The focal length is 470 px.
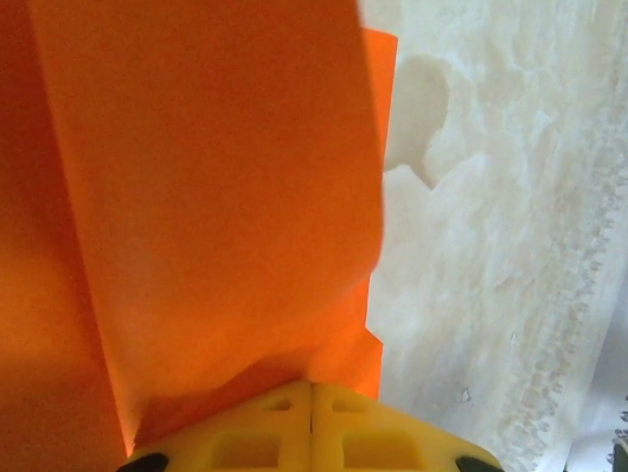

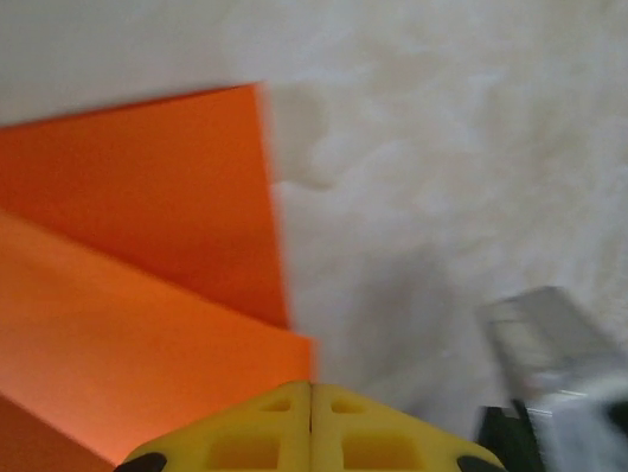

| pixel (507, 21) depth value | 17.5 cm |
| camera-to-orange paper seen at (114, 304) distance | 8.7 cm |
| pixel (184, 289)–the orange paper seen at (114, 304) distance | 1.8 cm |
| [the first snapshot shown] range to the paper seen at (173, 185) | 6.0 cm |
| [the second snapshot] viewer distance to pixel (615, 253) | 33.5 cm |
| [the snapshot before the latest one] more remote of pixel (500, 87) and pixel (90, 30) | pixel (500, 87) |
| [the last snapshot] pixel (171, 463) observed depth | 6.2 cm |
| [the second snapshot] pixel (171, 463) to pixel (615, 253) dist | 36.1 cm |
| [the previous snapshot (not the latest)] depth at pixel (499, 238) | 16.8 cm |
